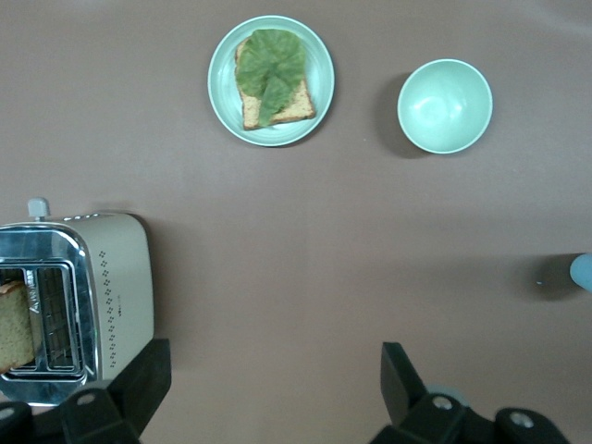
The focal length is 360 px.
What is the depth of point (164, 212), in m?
0.62
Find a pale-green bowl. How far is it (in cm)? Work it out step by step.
Pixel: (445, 108)
Endpoints: (398, 106), (492, 106)
Size in pixels = 492 - 398 = 94 px
Real size ≈ 13.3 cm
Depth = focal length · real size / size in pixels = 360 · 13.3 / 94 = 50.9 cm
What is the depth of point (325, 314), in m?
0.62
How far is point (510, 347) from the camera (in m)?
0.61
